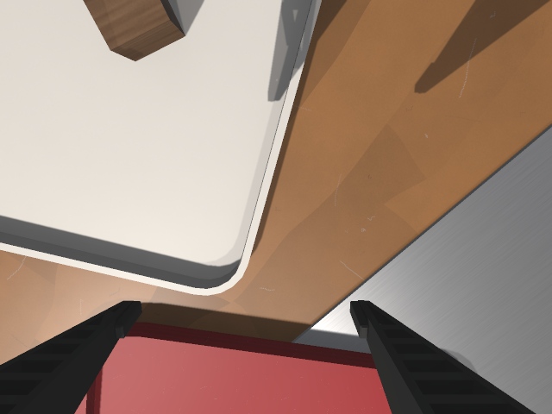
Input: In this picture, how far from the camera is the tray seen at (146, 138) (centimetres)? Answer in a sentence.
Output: The distance between the lens and the tray seen at (146, 138) is 18.1 cm.
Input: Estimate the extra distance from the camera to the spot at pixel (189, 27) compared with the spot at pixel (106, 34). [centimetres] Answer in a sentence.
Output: The camera's distance to the spot at pixel (189, 27) is greater than its distance to the spot at pixel (106, 34) by 2.6 cm.
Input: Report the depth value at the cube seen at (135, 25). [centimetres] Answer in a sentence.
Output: The z-distance from the camera to the cube seen at (135, 25) is 14.2 cm.
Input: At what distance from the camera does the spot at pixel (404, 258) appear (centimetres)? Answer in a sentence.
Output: The camera is separated from the spot at pixel (404, 258) by 20.5 cm.
